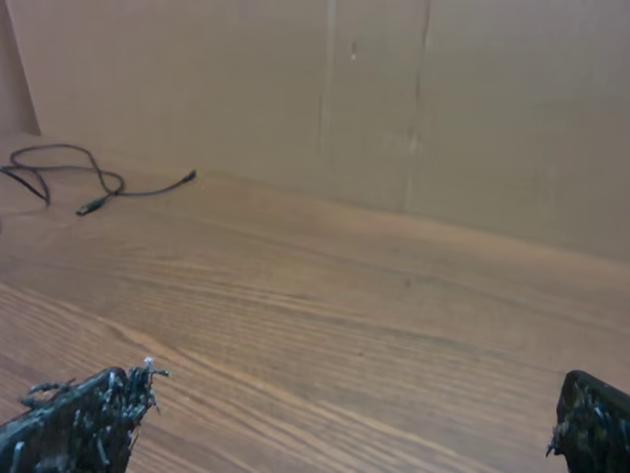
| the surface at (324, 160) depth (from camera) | 68.4 cm |
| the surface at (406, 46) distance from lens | 56.0 cm |
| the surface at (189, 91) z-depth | 74.6 cm |
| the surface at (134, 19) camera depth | 73.7 cm |
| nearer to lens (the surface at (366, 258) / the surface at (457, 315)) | the surface at (457, 315) |
